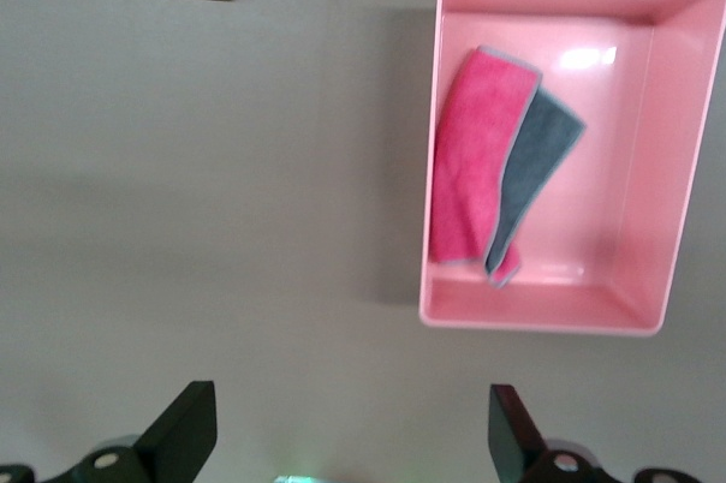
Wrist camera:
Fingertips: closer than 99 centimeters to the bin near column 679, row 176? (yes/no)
yes
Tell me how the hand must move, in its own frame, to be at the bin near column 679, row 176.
right: 28.5 centimeters / up: 7.4 centimeters / forward: 27.3 centimeters
